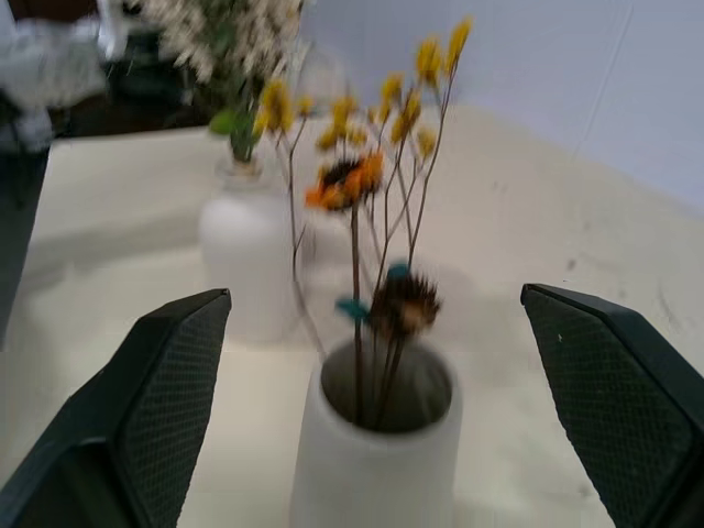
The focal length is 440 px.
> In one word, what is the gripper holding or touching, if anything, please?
Nothing
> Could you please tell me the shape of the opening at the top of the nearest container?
Round
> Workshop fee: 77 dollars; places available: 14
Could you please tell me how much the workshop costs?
77 dollars
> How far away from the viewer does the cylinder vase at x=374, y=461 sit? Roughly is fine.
Its depth is about 15 cm.
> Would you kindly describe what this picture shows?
Two black gripper fingers are open on either side of a white vase of dried yellow and orange flowers, with another white vase of flowers behind it on a pale surface.
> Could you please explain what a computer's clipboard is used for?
It temporarily holds copied or cut data so that it can be pasted elsewhere.
